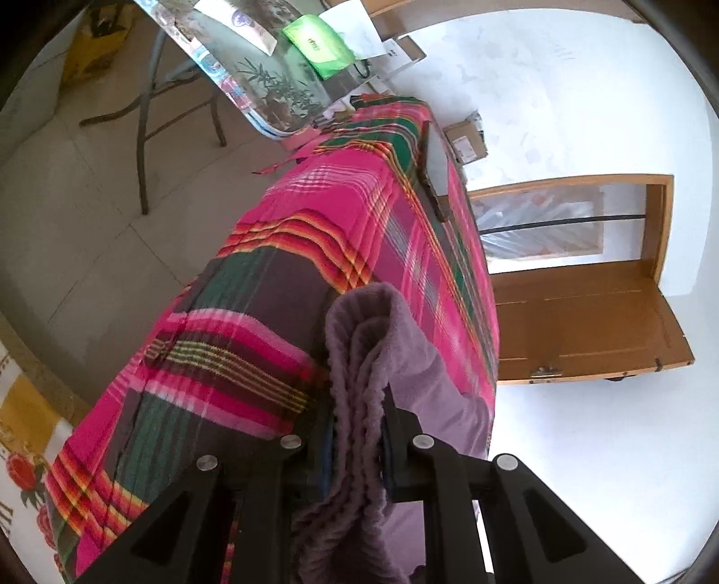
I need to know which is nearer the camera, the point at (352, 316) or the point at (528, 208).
The point at (352, 316).

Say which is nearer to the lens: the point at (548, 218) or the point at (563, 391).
The point at (563, 391).

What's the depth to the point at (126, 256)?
54.4 cm.

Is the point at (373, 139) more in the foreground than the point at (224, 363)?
No.

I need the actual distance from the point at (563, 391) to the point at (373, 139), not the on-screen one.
173.0 cm.

